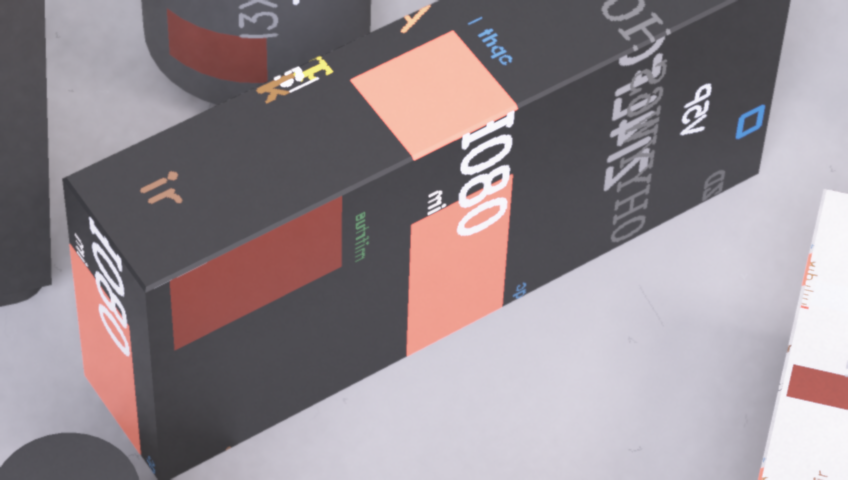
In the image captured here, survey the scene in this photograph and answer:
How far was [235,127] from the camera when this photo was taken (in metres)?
0.70

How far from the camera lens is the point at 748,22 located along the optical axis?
74.3cm

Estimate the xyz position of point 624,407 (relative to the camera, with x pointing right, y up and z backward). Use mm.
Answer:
(50, -42, -758)

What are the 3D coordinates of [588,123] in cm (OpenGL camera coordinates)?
(4.0, 2.8, -73.4)

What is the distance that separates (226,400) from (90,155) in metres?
0.10

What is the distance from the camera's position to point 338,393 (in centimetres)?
75.8

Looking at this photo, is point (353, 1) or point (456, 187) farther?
point (353, 1)

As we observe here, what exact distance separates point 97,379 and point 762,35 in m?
0.19

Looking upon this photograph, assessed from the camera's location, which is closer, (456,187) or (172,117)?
(456,187)

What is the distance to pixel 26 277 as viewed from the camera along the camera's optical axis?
75.6 centimetres

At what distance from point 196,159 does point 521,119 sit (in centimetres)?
7.8

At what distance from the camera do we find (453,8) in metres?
0.73

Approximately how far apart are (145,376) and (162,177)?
4.8 cm

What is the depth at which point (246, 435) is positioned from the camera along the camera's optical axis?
2.449 ft

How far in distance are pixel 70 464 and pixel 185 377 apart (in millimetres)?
110

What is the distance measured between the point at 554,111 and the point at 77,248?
118 millimetres

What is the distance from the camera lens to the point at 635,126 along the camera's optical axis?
0.75 m

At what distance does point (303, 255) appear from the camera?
27.64 inches

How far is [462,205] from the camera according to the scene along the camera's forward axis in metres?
0.73

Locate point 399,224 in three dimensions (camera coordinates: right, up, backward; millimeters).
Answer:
(-6, 4, -717)

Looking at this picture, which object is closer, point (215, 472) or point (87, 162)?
point (215, 472)
